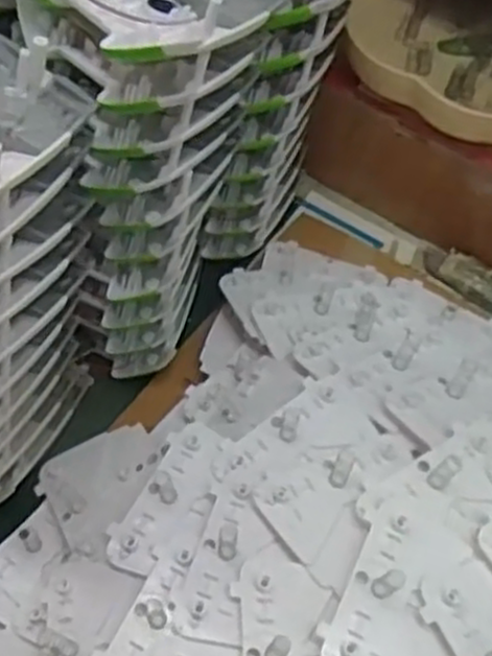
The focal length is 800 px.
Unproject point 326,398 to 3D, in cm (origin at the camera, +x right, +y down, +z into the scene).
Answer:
(4.2, 3.8, 43.0)

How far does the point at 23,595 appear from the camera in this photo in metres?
0.413

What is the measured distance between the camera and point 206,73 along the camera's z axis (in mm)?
376

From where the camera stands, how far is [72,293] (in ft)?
1.350

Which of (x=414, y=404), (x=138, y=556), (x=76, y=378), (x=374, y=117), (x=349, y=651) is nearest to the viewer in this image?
(x=349, y=651)

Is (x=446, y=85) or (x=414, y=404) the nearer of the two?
(x=414, y=404)

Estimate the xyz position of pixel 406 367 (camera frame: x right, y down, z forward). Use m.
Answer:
(0.089, 0.022, 0.454)

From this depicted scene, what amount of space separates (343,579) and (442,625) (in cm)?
4.6

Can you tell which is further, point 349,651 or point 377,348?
point 377,348

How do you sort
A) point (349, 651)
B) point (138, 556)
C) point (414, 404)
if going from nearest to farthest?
point (349, 651) → point (138, 556) → point (414, 404)

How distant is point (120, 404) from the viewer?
50.7cm

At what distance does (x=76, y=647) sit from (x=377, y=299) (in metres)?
0.261

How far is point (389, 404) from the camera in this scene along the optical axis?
427 millimetres

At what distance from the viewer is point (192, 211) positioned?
0.446m

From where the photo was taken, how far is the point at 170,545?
38.8cm

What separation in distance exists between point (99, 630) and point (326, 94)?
36.4cm

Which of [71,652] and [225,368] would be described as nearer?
[71,652]

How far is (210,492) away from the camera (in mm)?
401

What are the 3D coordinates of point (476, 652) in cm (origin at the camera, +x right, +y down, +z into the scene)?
(9.9, 14.0, 35.0)

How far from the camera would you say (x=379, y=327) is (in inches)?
18.82

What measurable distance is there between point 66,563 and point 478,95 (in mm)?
378

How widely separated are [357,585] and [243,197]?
0.860 ft

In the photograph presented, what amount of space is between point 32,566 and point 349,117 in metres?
0.350
